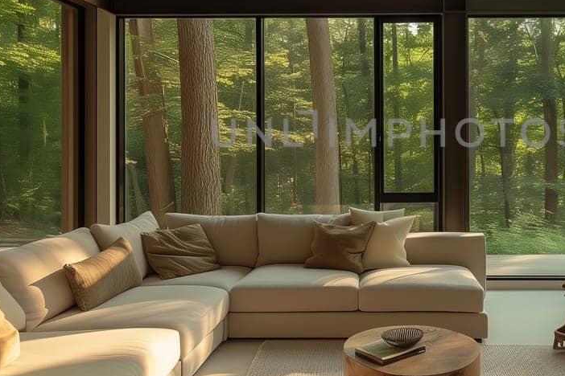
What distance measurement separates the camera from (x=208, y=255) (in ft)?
15.9

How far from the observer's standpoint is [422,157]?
544 centimetres

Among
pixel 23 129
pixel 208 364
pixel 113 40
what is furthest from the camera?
pixel 113 40

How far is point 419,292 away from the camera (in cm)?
411

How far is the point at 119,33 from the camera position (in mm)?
5842

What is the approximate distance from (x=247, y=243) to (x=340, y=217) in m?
0.76

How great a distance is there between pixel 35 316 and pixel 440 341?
2148 mm

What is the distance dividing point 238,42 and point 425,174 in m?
2.10

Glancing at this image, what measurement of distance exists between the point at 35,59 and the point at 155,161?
1399mm

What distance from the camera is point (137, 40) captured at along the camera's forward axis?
5834mm

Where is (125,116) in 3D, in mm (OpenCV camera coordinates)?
(-1392, -684, 5897)

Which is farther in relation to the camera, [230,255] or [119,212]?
[119,212]

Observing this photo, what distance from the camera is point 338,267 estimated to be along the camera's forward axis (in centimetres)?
462

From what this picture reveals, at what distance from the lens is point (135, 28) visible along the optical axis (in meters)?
5.83

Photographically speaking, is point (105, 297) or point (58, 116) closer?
point (105, 297)

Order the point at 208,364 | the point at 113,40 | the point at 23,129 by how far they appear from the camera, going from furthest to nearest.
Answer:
the point at 113,40 > the point at 23,129 > the point at 208,364

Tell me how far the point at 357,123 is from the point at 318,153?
1.49ft

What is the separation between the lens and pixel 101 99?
5.78m

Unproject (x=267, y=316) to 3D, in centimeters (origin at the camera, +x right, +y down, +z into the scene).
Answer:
(-7, 86, 433)

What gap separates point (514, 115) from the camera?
207 inches

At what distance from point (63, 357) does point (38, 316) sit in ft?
2.20

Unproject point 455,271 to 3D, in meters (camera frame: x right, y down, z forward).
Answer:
(1.29, 0.61, 4.40)
